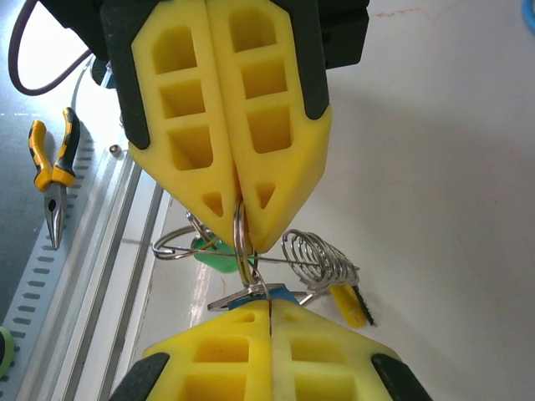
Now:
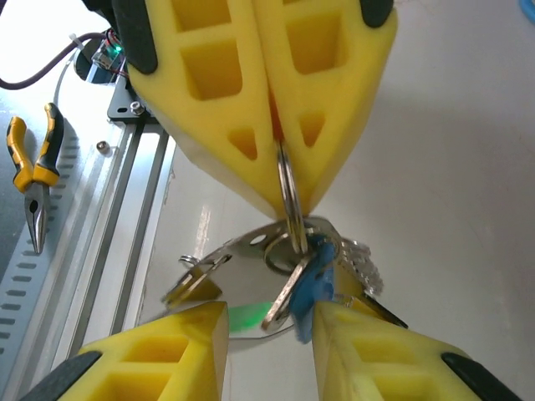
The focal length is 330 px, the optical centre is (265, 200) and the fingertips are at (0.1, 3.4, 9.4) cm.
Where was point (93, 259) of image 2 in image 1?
[105, 255]
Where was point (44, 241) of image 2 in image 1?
[61, 237]
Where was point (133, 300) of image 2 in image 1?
[140, 293]
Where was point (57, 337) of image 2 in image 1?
[71, 325]
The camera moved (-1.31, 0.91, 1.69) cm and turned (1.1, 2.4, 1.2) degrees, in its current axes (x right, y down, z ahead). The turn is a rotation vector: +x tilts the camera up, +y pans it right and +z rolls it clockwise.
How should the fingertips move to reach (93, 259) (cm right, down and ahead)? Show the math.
Match in image 1: (105, 255)
Lens distortion: small
Corrected for the turn = (105, 255) rotated by (-1.1, -2.4, -1.2) degrees = (88, 266)
Disparity in y = 266 - 259 = 7 px, too small to triangulate
Depth by eye ≈ 27.3 cm
Right of the camera ≈ -14.4 cm
Down from the camera ≈ 4.9 cm
Offset = (right, down, depth) - fingertips = (-14.4, 4.9, 27.3) - (0.1, 3.4, 9.4) = (-14.5, 1.5, 17.9) cm
Between the fingers? no
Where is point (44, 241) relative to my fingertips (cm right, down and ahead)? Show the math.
Match in image 1: (61, 237)
Lens distortion: small
Corrected for the turn = (61, 237) rotated by (-1.1, -2.4, -1.2) degrees = (42, 249)
Disparity in y = 249 - 241 = 8 px, too small to triangulate
Depth by eye ≈ 27.6 cm
Right of the camera ≈ -18.8 cm
Down from the camera ≈ 3.4 cm
Offset = (right, down, depth) - fingertips = (-18.8, 3.4, 27.6) - (0.1, 3.4, 9.4) = (-18.9, 0.0, 18.2) cm
Between the fingers? no
